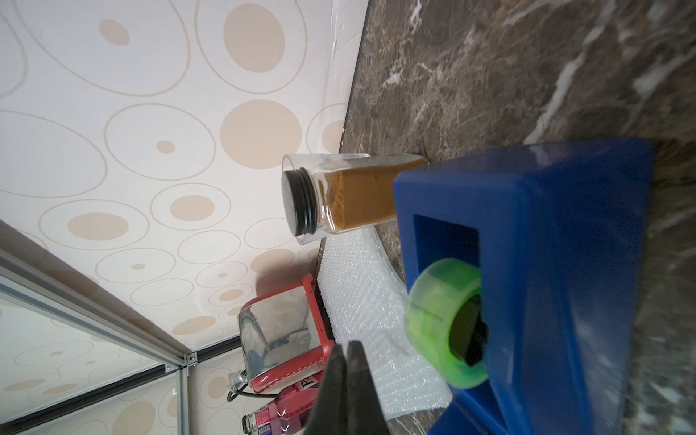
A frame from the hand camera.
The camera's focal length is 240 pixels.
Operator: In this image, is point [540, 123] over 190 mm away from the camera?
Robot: No
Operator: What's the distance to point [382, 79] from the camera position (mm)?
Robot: 217 mm
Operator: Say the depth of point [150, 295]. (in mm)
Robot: 494 mm
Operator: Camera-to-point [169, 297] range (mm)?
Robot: 528 mm
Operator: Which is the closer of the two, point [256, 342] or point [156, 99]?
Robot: Point [156, 99]
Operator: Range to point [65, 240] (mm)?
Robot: 326 mm
